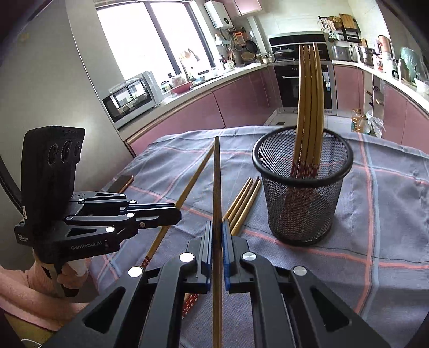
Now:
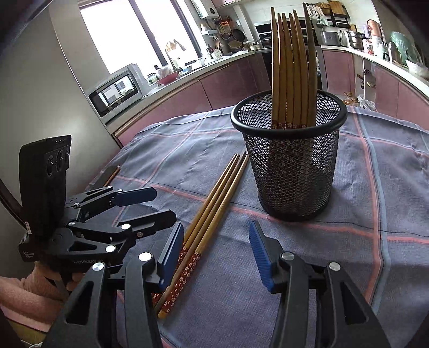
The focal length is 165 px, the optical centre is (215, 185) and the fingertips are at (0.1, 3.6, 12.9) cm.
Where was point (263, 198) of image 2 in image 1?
[273, 224]
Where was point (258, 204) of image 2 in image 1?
[267, 228]
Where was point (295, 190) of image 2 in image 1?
[301, 221]
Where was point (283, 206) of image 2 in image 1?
[290, 234]
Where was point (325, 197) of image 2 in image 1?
[327, 226]
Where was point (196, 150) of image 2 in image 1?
[211, 170]
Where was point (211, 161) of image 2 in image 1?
[226, 183]
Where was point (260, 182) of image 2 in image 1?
[271, 210]
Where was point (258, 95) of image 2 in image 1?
[275, 131]
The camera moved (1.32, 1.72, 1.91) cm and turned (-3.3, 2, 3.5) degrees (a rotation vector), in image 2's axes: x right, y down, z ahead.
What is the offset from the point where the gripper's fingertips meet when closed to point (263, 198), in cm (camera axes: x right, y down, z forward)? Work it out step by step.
In image 1: (273, 224)
Lens distortion: too large to triangulate
Depth ≈ 15.5 cm
Right of the camera = (x − centre x) × depth ÷ focal length = (263 − 215) × 15.5 ÷ 165 = 4.5 cm
Down from the camera = (y − centre y) × depth ÷ focal length = (198 − 185) × 15.5 ÷ 165 = 1.2 cm
Offset = (right, down, depth) − fingertips = (4.5, 1.2, 15.5) − (0.1, 3.6, 12.9) = (4.4, -2.4, 2.6) cm
Between the fingers? no
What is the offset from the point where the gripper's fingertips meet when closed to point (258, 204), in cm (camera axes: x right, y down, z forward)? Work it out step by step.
In image 1: (267, 228)
Lens distortion: too large to triangulate
Depth ≈ 17.2 cm
Right of the camera ≈ 4.6 cm
Down from the camera ≈ 2.1 cm
Offset = (right, down, depth) − fingertips = (4.6, 2.1, 17.2) − (0.1, 3.6, 12.9) = (4.5, -1.5, 4.3) cm
Between the fingers? no
